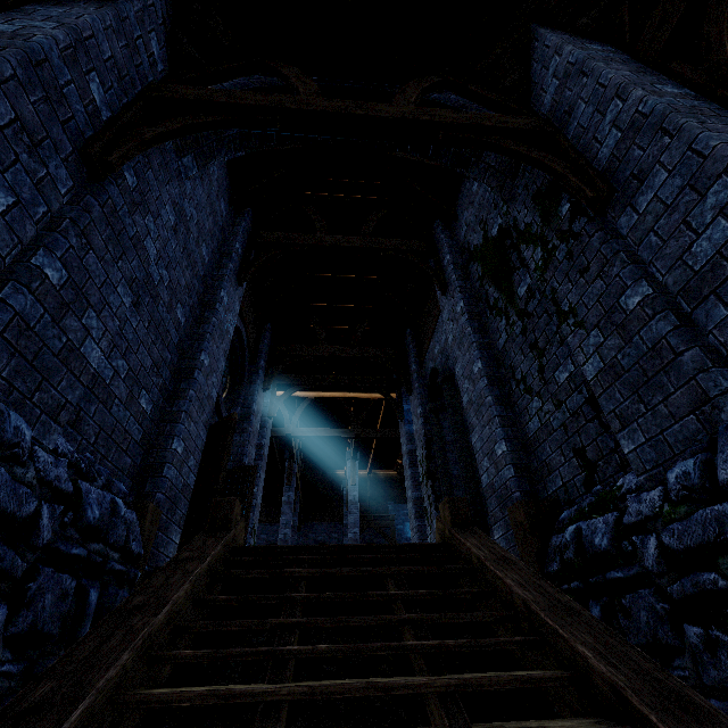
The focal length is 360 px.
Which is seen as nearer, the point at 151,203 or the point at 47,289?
the point at 47,289

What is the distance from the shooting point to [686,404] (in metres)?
2.50

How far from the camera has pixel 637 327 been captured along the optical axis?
2.92 m

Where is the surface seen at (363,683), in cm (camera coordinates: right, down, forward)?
(0, 182, 207)

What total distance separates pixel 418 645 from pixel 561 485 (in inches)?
107

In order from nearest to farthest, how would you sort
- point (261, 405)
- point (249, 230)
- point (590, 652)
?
point (590, 652)
point (249, 230)
point (261, 405)

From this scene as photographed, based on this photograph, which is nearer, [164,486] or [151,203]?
[151,203]

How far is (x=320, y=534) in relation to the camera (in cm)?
2319

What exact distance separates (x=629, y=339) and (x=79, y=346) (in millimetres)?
4437

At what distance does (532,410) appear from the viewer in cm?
493

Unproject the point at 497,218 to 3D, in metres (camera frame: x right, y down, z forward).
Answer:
(2.26, -2.45, 6.16)

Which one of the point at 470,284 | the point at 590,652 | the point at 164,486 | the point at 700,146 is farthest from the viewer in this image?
the point at 470,284

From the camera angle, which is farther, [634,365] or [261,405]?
[261,405]

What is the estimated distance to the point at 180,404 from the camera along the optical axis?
5113mm

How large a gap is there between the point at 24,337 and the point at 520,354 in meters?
5.35

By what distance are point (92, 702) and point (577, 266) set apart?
187 inches

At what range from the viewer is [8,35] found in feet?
8.02

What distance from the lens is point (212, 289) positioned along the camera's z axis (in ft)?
21.7

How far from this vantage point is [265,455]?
11422 millimetres

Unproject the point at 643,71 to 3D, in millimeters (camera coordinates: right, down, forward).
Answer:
(2661, -2791, 3469)

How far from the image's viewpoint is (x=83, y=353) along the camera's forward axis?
2.93 m

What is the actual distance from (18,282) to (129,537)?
7.55 ft

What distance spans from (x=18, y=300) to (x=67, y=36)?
2022 millimetres
